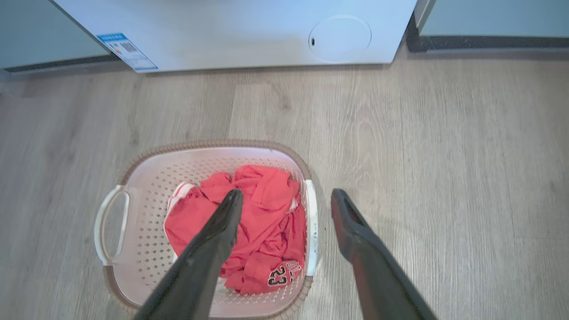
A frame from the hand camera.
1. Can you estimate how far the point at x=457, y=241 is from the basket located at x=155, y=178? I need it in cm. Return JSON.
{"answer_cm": 51.6}
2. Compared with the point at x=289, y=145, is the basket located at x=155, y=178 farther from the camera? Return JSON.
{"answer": false}
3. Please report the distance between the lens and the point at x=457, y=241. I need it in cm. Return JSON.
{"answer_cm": 36.4}
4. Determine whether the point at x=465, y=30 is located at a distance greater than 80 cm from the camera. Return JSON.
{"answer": false}
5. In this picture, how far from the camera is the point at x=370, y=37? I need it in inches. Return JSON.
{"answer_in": 14.9}
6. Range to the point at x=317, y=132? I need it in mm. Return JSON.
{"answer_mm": 455}
